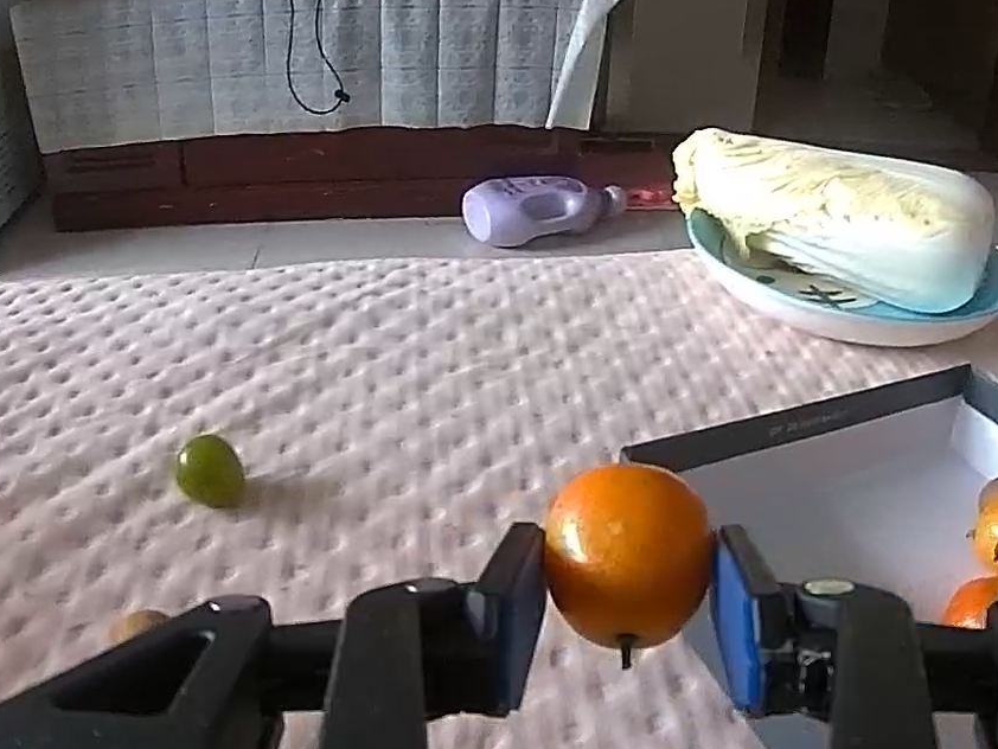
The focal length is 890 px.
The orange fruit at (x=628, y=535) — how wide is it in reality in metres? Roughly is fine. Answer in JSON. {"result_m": 0.03}
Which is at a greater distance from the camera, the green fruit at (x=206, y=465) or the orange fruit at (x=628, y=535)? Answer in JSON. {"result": "green fruit"}
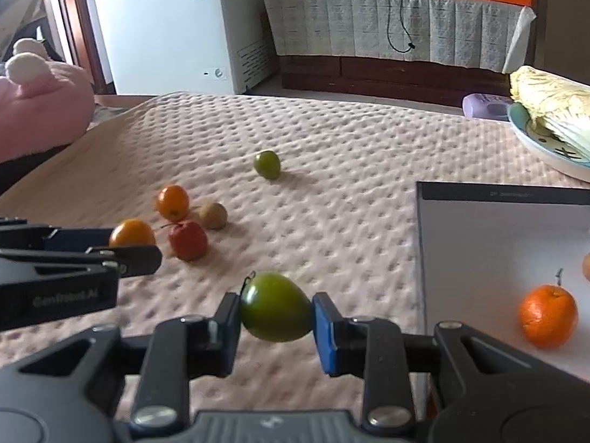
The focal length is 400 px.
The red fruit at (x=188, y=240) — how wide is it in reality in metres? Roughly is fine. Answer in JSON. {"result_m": 0.03}
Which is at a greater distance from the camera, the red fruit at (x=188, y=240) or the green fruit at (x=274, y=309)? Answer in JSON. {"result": "red fruit"}
